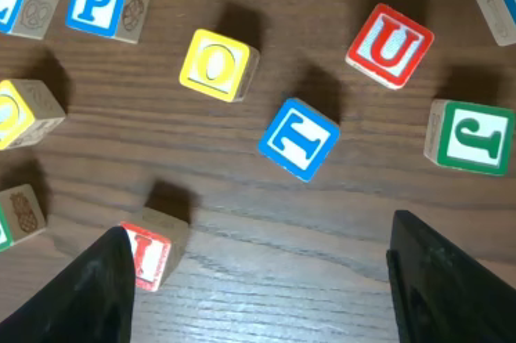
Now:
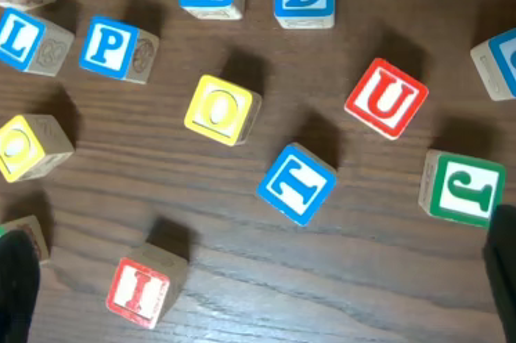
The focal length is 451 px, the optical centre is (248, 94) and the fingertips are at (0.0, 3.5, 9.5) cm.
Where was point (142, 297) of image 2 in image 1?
[144, 260]
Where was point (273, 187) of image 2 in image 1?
[274, 143]
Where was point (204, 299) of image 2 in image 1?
[206, 261]
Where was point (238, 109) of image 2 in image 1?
[235, 64]
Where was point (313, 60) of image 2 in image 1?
[311, 11]
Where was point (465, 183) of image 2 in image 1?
[473, 130]
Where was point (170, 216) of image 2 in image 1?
[169, 179]
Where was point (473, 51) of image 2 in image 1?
out of view
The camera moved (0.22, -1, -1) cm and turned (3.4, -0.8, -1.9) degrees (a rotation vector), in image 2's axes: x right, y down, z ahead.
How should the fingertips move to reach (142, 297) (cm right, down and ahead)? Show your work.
Match in image 1: (144, 260)
Lens distortion: small, but there's too little parallax to triangulate reliably
Depth ≈ 23.4 cm
Right of the camera = (x − centre x) × depth ÷ focal length = (142 − 248) × 23.4 ÷ 451 = -5.5 cm
Down from the camera = (y − centre y) × depth ÷ focal length = (297 − 94) × 23.4 ÷ 451 = 10.5 cm
From the fingertips = (right, down, depth) − fingertips = (-5.5, 10.5, 23.4) − (0.0, 3.5, 9.5) = (-5.5, 7.0, 13.9) cm
Is that point where the fingertips would close? no
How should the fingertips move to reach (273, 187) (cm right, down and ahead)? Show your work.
Match in image 1: (274, 143)
Lens distortion: small
Corrected for the turn = (274, 143) rotated by (-3.4, 0.8, 1.9) degrees = (278, 171)
Disparity in y = 171 − 187 = -16 px
Pixels from centre = 171 − 94 = 77 px
Depth = (focal length × move down − pixels from centre × move ahead) ÷ disparity = (451 × (-1) − 77 × (-1)) ÷ (-16) = (-451 − (-77)) ÷ (-16) = -374 ÷ (-16) = 23.4 cm
Right of the camera = (x − centre x) × depth ÷ focal length = (273 − 248) × 23.4 ÷ 451 = 1.3 cm
Down from the camera = (y − centre y) × depth ÷ focal length = (187 − 94) × 23.4 ÷ 451 = 4.8 cm
From the fingertips = (right, down, depth) − fingertips = (1.3, 4.8, 23.4) − (0.0, 3.5, 9.5) = (1.3, 1.3, 13.9) cm
Is that point where the fingertips would close? no
